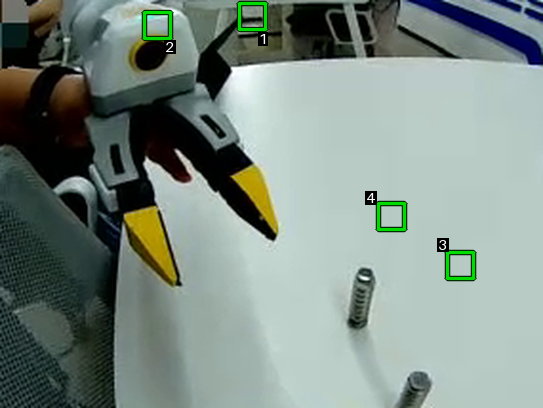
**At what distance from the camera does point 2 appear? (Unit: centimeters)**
22.5

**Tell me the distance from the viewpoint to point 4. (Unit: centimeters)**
40.4

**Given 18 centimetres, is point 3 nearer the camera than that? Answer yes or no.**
no

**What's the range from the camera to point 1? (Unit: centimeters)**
424.2

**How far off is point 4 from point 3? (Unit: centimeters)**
9.2

